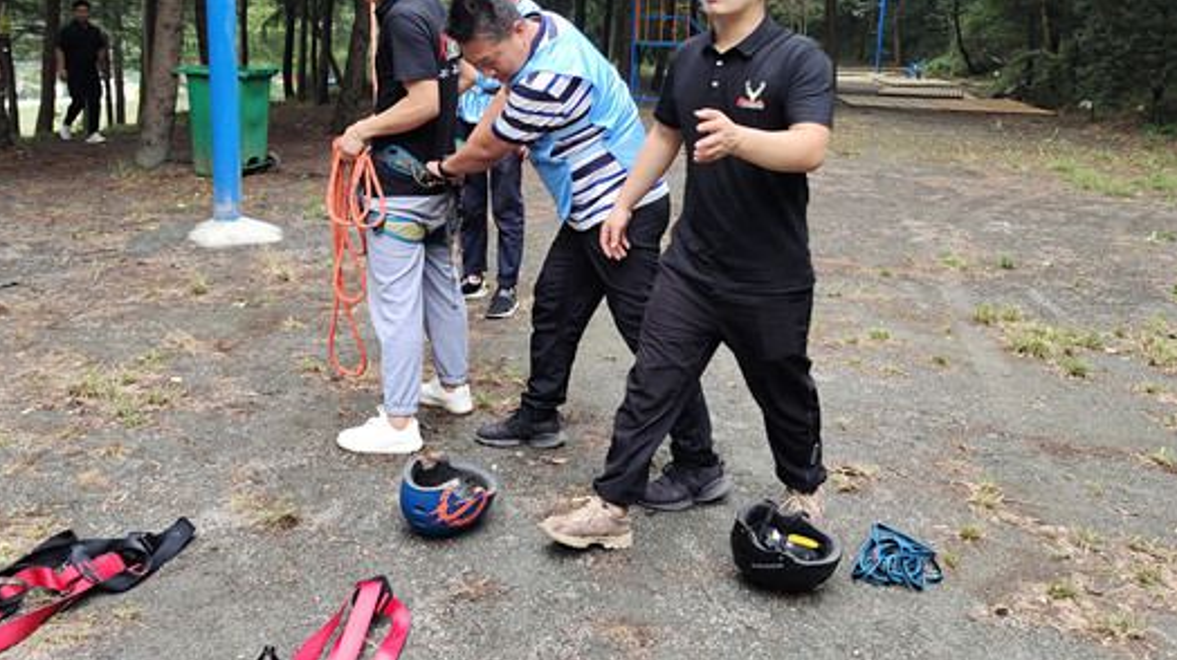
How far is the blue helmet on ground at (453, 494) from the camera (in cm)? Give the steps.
Endpoints: (399, 494), (495, 494)
True size ≈ 31.9 cm
Apparent size = 495 − 399 = 96 px
Focal length ≈ 940 px
Distance = focal length × true size / apparent size = 940 × 31.9 / 96 = 312.4 cm
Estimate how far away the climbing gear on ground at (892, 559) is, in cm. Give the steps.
Endpoints: (861, 546), (942, 580)
True size ≈ 27.7 cm
Apparent size = √((942 − 861)² + (580 − 546)²) = 88 px
Distance = focal length × true size / apparent size = 940 × 27.7 / 88 = 295.9 cm
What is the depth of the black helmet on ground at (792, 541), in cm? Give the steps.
Endpoints: (730, 548), (841, 548)
True size ≈ 33.2 cm
Apparent size = 841 − 730 = 111 px
Distance = focal length × true size / apparent size = 940 × 33.2 / 111 = 281.2 cm
